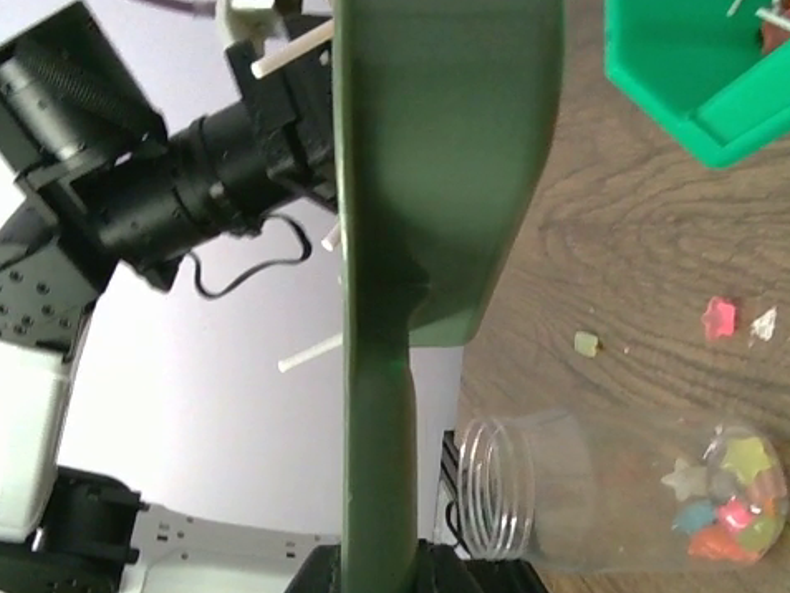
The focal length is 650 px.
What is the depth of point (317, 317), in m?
0.828
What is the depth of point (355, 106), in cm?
7.7
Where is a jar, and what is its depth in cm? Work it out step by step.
Location: (567, 491)
Edge pixels: (459, 488), (787, 495)
Span in the image = sqrt((787 - 459)^2 + (495 - 488)^2) = 328 px
Physical span ≈ 14.0 cm
Distance from the camera = focal length * physical span / span in the image = 650 * 14.0 / 328 = 27.7 cm
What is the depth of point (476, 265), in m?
0.098
